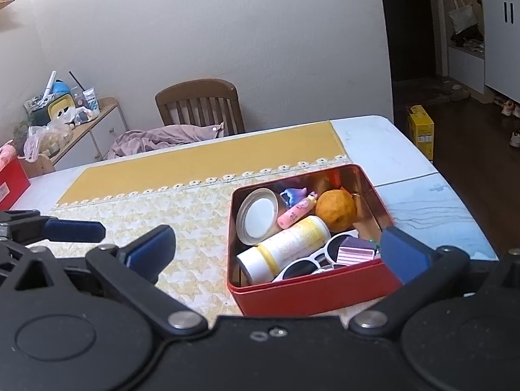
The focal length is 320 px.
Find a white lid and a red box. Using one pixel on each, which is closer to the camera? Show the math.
White lid: at (256, 270), depth ~ 31.9 cm
Red box: at (308, 295), depth ~ 28.6 cm
Depths: 28.6 < 31.9
Closer to the camera: red box
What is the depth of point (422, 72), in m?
2.895
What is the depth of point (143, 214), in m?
0.530
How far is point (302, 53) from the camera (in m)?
1.321
